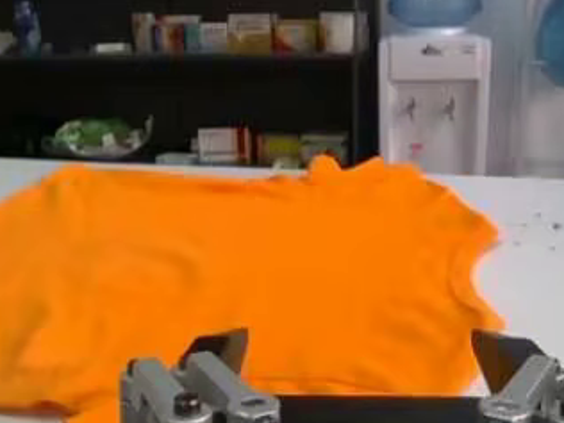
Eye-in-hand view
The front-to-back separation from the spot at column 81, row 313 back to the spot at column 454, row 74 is 1.06 m.
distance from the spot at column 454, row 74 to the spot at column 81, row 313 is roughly 1.30 m
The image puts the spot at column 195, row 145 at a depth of 2.09 m.
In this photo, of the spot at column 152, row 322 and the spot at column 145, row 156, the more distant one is the spot at column 145, row 156.
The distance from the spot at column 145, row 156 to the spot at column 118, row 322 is 1.81 m.
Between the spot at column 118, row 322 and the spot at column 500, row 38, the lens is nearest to the spot at column 118, row 322.
